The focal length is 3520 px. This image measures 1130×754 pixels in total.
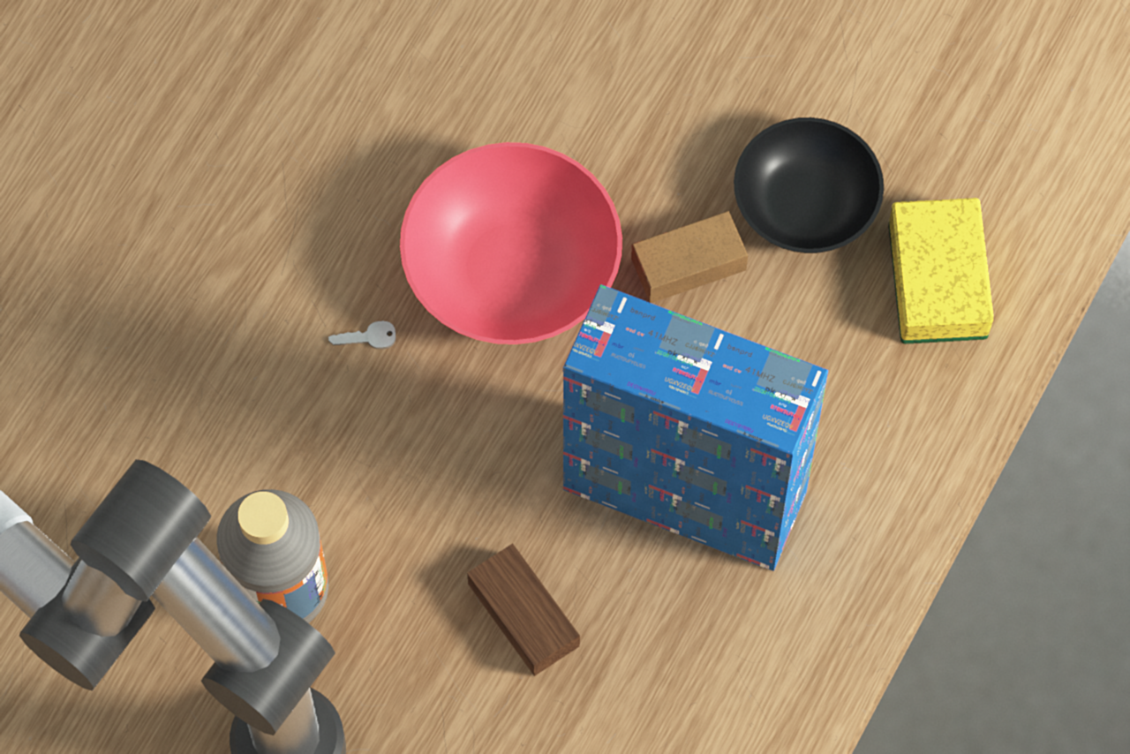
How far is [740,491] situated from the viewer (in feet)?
7.182

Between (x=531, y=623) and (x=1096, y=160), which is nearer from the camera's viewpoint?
(x=531, y=623)

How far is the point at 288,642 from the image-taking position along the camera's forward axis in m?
2.064

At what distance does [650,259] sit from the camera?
235.3cm

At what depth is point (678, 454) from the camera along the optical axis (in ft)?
7.134

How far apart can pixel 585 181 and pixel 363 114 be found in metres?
0.172

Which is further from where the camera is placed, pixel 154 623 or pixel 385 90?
pixel 385 90

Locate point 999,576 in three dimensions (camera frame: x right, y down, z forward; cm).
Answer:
(37.5, 17.3, 303.5)

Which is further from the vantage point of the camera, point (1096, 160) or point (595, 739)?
point (1096, 160)

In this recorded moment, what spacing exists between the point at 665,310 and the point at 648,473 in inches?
5.37

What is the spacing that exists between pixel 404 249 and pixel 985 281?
1.270ft

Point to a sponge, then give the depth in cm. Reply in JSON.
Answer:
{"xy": [940, 271], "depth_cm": 234.1}

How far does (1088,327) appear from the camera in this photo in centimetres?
312.5

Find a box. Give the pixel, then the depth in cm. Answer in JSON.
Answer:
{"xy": [689, 426], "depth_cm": 212.6}

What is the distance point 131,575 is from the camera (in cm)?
196.6

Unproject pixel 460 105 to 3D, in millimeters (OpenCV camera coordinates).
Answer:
(-72, -187, 2425)

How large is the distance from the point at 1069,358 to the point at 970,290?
0.798m

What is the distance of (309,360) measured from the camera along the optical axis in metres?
2.353

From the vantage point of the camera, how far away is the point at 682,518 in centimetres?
227.4
